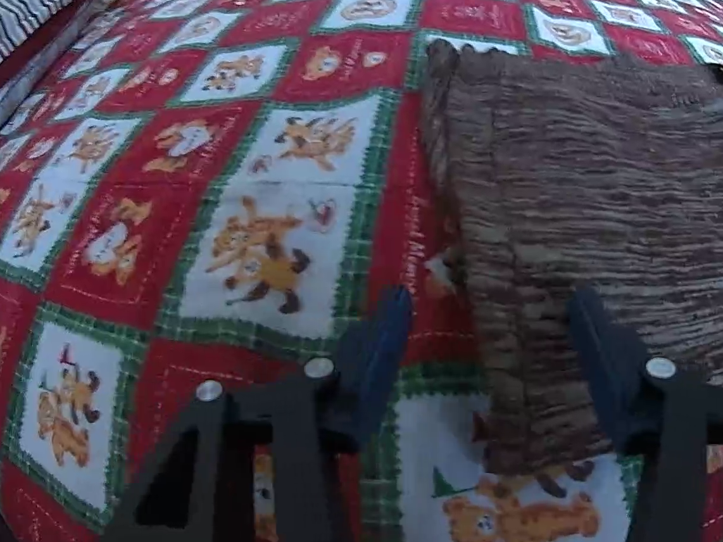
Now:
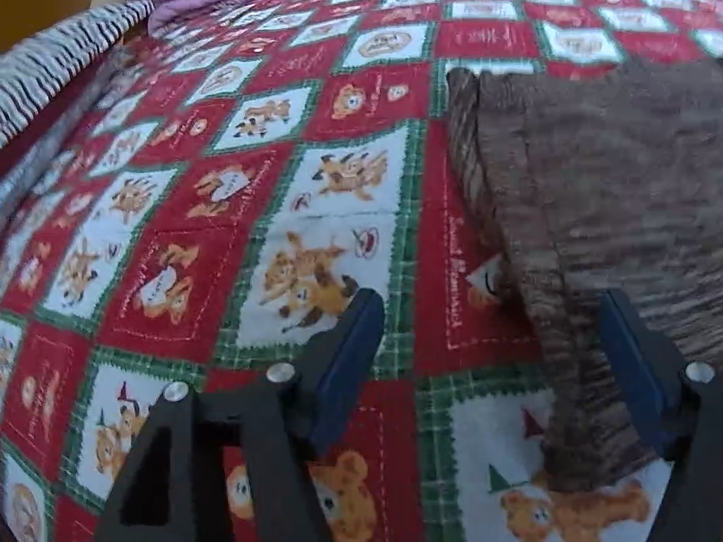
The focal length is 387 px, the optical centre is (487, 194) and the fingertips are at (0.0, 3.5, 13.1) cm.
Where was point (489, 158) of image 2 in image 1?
[453, 126]
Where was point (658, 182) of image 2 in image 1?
[626, 171]
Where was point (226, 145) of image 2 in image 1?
[193, 97]
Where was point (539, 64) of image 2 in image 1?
[524, 47]
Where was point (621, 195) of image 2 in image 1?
[588, 183]
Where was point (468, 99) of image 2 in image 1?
[445, 73]
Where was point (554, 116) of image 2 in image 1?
[528, 92]
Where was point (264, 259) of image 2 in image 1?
[216, 223]
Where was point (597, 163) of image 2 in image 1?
[568, 148]
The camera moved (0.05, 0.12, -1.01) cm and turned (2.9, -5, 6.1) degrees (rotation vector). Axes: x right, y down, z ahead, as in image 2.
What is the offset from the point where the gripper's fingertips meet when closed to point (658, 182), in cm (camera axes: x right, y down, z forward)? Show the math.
Same point in image 1: (626, 171)
Lens distortion: too large to triangulate
Depth ≈ 17.4 cm
Right of the camera ≈ 8.3 cm
Down from the camera ≈ -0.6 cm
From the fingertips = (right, down, depth) - fingertips = (8.3, -0.6, 17.4) - (0.0, 3.5, 13.1) = (8.3, -4.1, 4.3) cm
Is that point where the fingertips would close? no
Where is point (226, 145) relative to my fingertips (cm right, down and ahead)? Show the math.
Same point in image 1: (193, 97)
Lens distortion: too large to triangulate
Depth ≈ 22.6 cm
Right of the camera ≈ -18.4 cm
Down from the camera ≈ -3.5 cm
From the fingertips = (right, down, depth) - fingertips = (-18.4, -3.5, 22.6) - (0.0, 3.5, 13.1) = (-18.4, -7.0, 9.5) cm
Is that point where the fingertips would close? no
